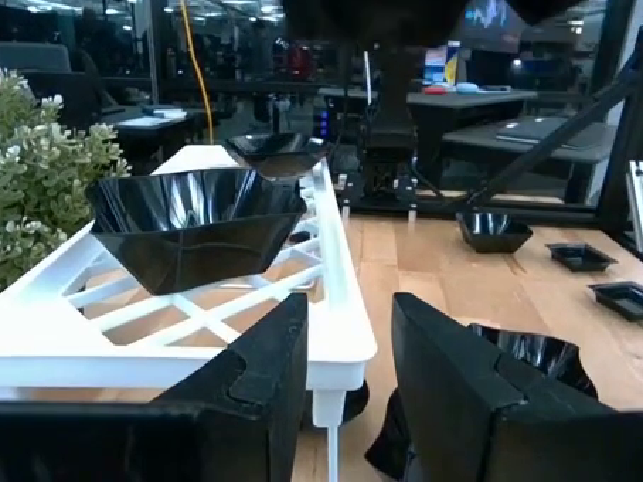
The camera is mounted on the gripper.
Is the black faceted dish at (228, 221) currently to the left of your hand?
yes
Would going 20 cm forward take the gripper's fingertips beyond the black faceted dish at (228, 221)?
yes
